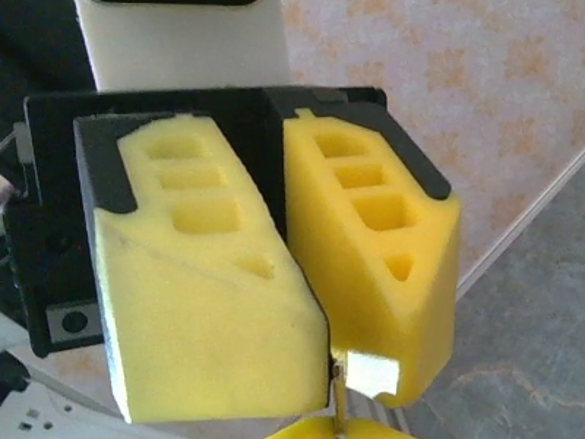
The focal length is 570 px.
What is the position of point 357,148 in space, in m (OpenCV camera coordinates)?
(0.014, -0.015, 0.120)

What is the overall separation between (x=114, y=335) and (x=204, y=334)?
15mm

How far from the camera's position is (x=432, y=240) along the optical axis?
0.093 meters

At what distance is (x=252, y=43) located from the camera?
0.481 feet

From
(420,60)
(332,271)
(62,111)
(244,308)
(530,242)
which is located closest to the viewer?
(244,308)

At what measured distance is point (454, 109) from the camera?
0.661m

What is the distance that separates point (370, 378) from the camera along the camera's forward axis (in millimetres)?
91

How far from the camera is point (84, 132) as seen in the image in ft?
0.358

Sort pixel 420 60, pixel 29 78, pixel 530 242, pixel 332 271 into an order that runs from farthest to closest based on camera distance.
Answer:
pixel 420 60
pixel 530 242
pixel 29 78
pixel 332 271

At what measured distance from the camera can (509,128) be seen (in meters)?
0.670

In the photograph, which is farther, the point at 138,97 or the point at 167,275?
the point at 138,97

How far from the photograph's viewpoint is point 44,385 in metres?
0.435

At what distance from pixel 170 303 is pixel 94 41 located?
8.4cm

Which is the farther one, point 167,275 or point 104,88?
point 104,88

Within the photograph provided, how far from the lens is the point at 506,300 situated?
0.555 m

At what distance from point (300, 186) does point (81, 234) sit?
0.191ft

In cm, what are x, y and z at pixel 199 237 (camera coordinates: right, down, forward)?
(-1.3, 0.3, 8.5)

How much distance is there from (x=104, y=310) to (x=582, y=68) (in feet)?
2.296

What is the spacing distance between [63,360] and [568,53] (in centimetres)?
72.4

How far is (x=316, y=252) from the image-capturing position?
0.109m

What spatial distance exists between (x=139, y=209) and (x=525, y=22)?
65.4 centimetres

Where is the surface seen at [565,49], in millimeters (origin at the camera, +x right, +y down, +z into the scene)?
(318, -199, 643)

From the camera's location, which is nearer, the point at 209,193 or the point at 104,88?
the point at 209,193
